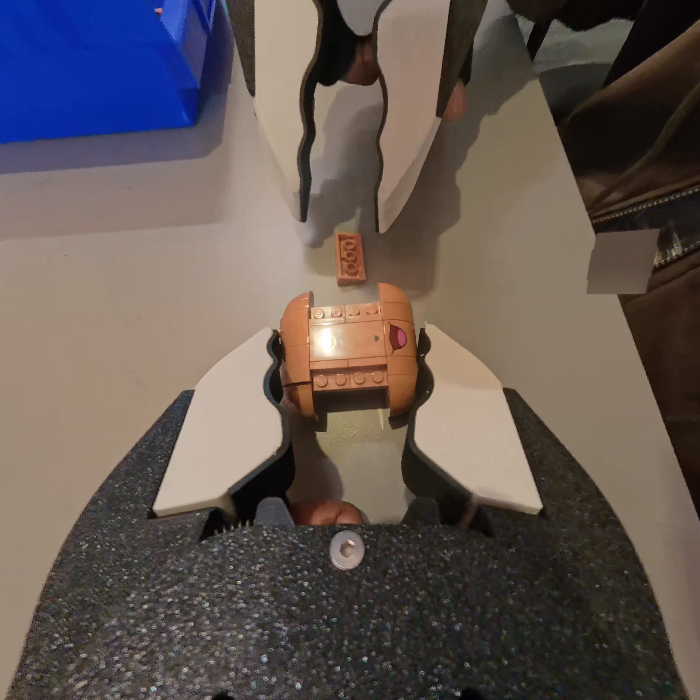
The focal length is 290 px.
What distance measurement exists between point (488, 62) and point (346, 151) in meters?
0.14

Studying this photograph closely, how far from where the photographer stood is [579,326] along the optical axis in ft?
0.51

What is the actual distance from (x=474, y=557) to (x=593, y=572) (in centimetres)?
2.2

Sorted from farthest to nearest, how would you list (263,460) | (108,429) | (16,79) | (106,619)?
(16,79) > (108,429) > (263,460) > (106,619)

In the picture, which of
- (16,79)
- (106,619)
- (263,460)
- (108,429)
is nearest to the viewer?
(106,619)

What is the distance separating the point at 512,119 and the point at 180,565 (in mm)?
292

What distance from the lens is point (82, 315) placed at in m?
0.17

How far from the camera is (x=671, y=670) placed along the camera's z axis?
4.1 centimetres

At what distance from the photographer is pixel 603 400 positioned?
0.471 ft

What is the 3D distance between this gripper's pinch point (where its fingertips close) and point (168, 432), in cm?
8.8

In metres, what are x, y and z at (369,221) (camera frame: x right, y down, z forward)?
(0.012, -0.081, 0.185)

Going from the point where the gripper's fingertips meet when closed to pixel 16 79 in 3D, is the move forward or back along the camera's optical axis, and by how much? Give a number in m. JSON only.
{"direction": "forward", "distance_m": 0.039}

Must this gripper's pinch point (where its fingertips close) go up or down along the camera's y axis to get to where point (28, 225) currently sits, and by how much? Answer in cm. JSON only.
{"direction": "up", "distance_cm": 7.4}

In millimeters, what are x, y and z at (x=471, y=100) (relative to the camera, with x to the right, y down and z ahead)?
(89, -183, 215)

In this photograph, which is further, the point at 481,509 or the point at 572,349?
the point at 572,349

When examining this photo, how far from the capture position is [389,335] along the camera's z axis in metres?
0.12

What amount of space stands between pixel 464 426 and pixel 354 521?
0.189ft

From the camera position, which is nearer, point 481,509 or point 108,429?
point 481,509

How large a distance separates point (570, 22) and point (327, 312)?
309 millimetres

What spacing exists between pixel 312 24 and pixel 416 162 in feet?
0.21

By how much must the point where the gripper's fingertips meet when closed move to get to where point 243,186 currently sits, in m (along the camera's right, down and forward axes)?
(-0.071, -0.101, 0.056)

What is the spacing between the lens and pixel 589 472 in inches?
5.27

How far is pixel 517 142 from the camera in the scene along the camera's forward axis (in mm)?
200

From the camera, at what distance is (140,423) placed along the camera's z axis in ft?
0.50

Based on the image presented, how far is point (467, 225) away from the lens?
18.1 centimetres

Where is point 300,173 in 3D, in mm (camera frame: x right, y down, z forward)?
(-25, -87, 145)

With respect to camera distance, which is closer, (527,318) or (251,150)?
(527,318)
